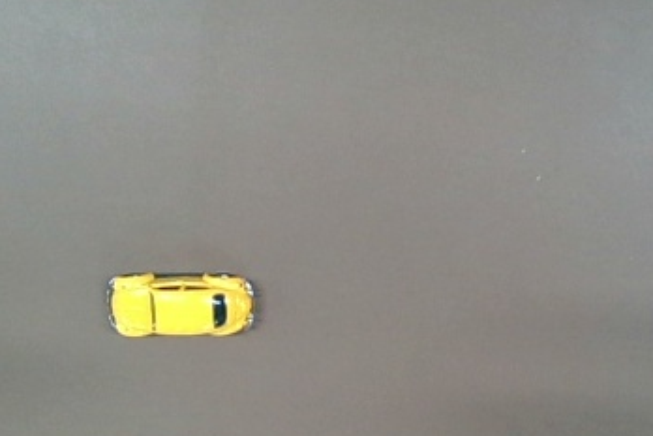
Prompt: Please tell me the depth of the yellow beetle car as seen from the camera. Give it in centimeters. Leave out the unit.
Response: 53.2

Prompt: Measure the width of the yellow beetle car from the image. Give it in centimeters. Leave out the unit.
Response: 4.5

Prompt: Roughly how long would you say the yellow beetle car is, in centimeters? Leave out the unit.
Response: 10.7

